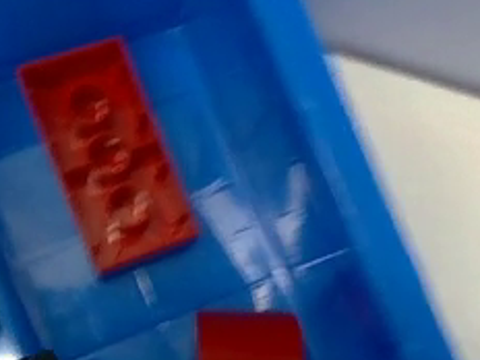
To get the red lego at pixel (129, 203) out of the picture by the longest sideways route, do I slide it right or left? right
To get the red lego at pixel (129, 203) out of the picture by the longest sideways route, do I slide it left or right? right
